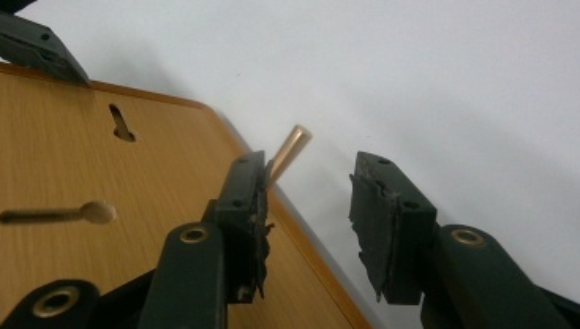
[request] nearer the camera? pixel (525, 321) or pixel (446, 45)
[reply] pixel (525, 321)
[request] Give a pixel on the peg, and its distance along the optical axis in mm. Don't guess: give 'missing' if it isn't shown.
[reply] (286, 154), 178 mm
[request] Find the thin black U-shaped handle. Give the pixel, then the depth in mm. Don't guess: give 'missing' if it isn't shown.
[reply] missing
